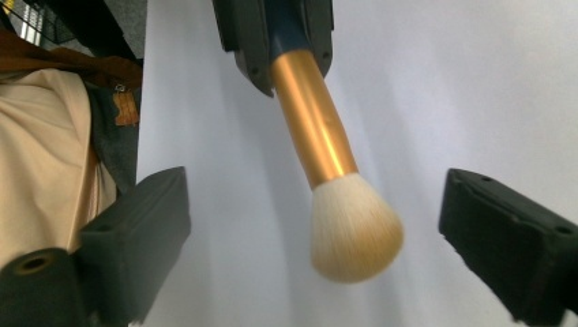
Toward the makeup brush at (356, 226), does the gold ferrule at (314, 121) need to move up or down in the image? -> down
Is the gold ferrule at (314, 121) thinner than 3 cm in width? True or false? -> true
